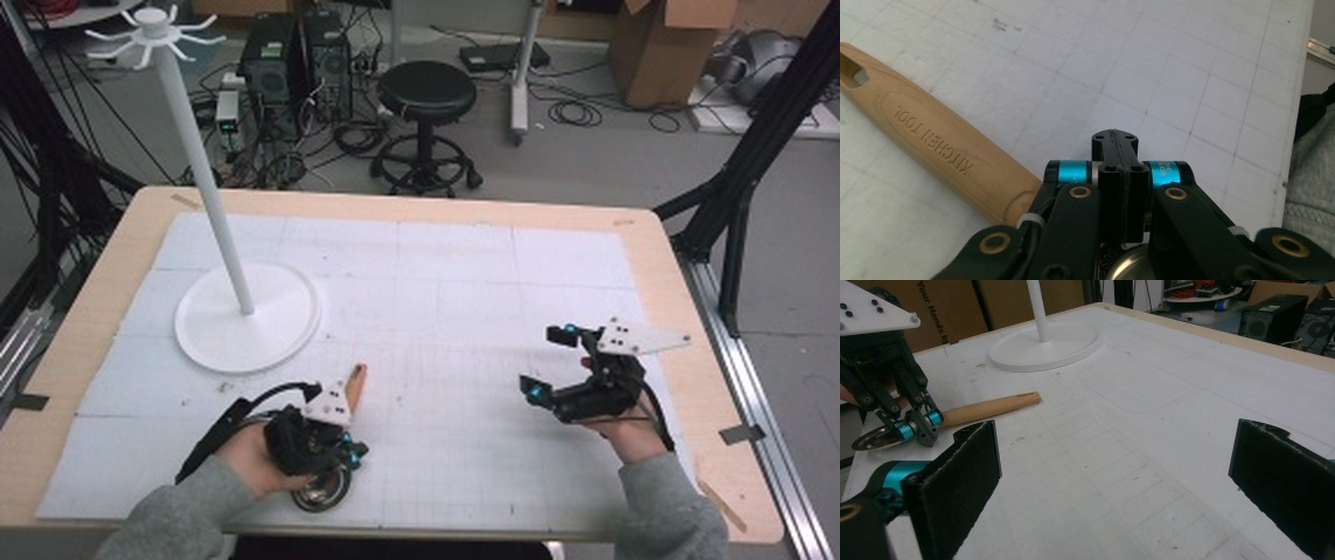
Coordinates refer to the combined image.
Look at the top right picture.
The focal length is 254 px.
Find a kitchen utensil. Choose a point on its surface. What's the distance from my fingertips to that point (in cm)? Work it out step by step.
Where the fingertips would meet: at (1109, 156), depth ~ 11.4 cm
Kitchen utensil: at (939, 152), depth ~ 9.5 cm
Ahead = object depth - fingertip depth = 9.5 - 11.4 = -1.9 cm
Right of the fingertips ~ -6.5 cm
Down from the fingertips ~ -0.3 cm
Distance = sqrt(ahead**2 + right**2 + down**2) = sqrt((-1.9)**2 + (-6.5)**2 + (-0.3)**2) = 6.8 cm
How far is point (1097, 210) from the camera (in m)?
0.061
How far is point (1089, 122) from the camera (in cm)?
12.0
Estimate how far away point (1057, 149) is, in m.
0.114
